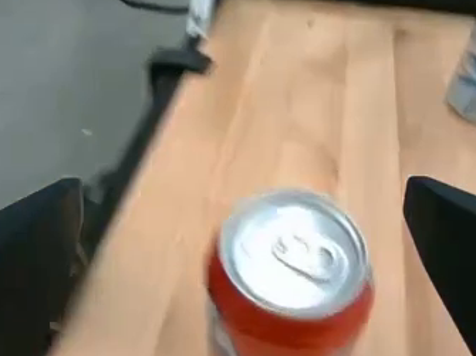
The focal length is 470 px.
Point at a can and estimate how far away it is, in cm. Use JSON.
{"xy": [289, 274], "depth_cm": 16.1}
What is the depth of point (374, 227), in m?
0.318
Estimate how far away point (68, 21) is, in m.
2.041
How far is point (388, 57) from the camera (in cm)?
46.9
